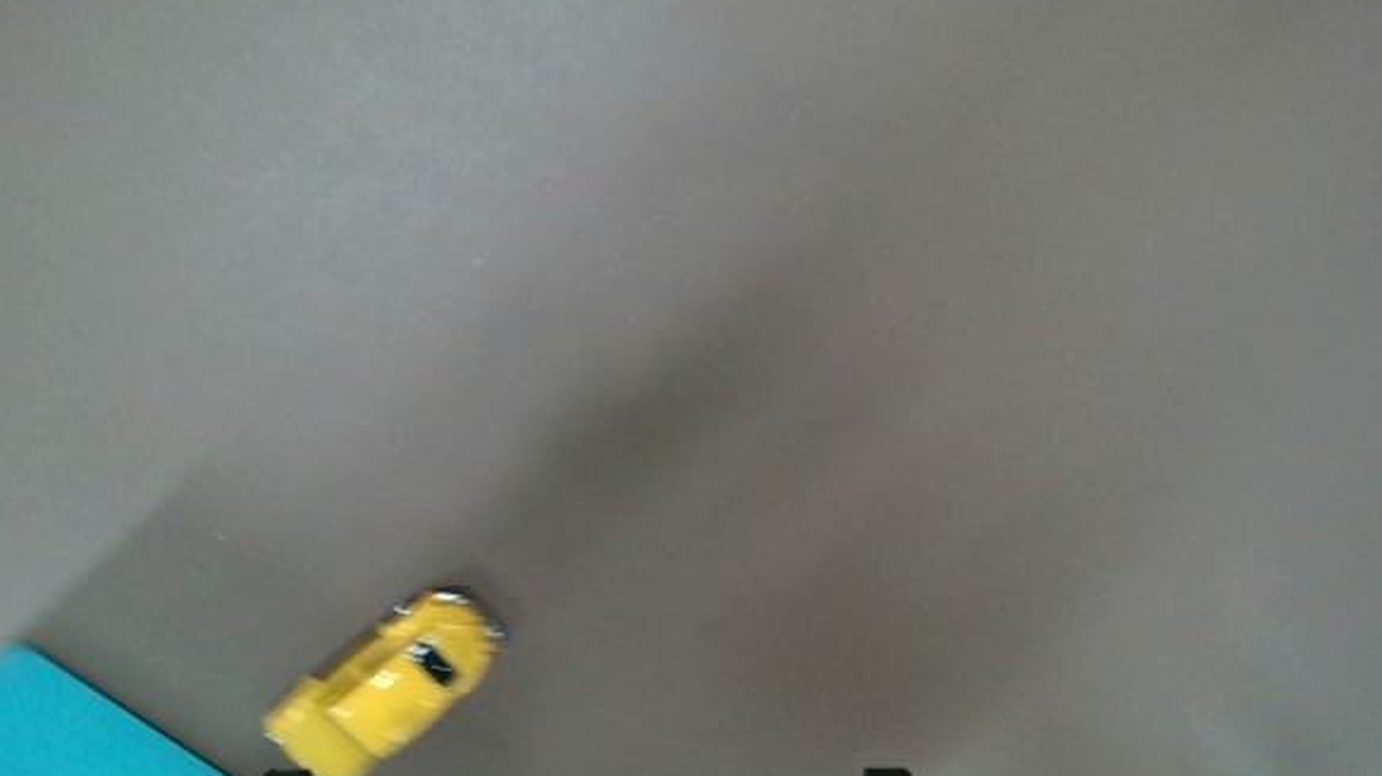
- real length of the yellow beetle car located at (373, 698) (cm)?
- approximately 10.7 centimeters
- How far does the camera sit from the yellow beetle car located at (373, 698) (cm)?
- approximately 39.6 centimeters
